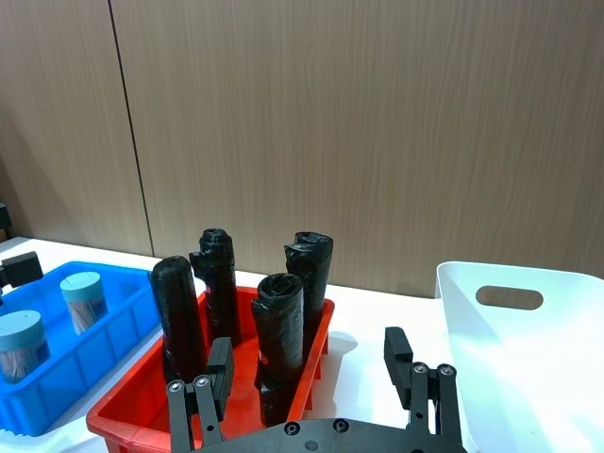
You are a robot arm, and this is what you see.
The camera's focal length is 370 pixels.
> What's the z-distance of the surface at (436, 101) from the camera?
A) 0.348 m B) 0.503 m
B
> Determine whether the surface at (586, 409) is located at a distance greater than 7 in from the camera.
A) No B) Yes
B
